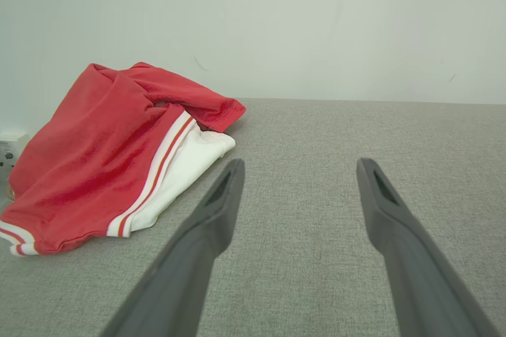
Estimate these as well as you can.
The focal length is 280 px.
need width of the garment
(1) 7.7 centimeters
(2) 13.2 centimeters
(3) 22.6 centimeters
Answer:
3
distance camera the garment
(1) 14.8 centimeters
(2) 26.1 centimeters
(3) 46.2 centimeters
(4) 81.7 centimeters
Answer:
2
